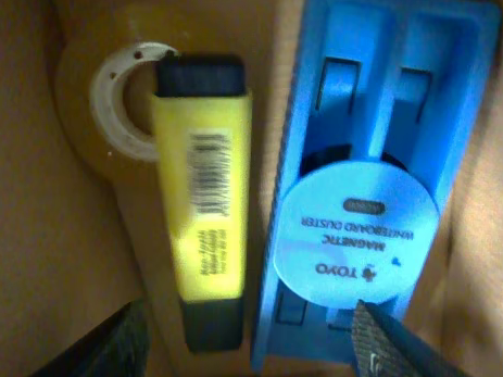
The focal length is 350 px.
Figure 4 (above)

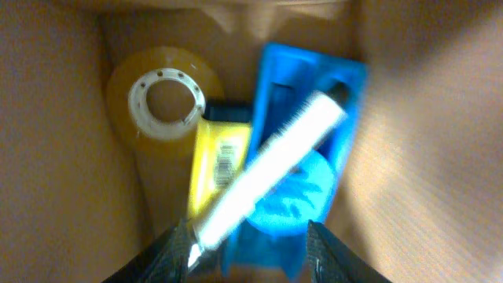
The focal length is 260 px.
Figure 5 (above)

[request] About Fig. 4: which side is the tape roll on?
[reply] left
